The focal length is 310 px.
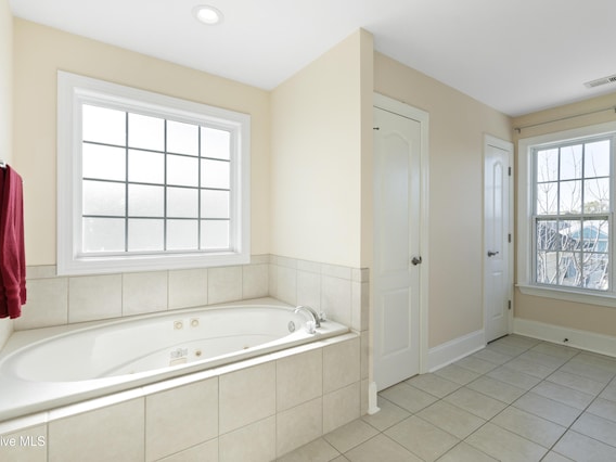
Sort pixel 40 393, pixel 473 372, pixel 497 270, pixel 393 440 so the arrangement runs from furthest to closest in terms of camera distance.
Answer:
pixel 497 270, pixel 473 372, pixel 393 440, pixel 40 393

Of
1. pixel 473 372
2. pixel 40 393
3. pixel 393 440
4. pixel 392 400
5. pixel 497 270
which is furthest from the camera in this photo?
pixel 497 270

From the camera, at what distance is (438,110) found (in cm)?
282

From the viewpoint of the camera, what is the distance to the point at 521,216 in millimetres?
3719

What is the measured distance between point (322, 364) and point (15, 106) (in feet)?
8.09

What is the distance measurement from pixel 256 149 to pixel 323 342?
1.83 m

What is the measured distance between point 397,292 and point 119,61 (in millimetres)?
2701

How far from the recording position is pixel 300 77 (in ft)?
8.30

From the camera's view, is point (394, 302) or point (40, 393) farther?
point (394, 302)

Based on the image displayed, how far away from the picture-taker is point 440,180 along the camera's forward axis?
2.83 m

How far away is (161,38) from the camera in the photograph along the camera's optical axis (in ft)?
6.81

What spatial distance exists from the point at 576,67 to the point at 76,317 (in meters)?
4.26

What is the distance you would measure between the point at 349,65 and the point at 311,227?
116cm

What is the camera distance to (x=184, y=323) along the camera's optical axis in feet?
7.58

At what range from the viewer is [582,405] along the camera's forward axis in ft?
7.40

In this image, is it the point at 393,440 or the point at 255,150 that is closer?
the point at 393,440

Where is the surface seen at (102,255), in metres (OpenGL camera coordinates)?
(-1.51, -0.18, -2.20)

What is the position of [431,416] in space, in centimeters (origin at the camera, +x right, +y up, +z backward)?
(81, -123, -207)

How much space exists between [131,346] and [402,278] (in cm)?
207

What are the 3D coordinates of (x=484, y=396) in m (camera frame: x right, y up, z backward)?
(1.30, -1.22, -2.34)

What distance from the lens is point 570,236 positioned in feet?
11.3

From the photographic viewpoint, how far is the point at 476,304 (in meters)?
3.23

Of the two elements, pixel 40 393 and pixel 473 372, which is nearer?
pixel 40 393
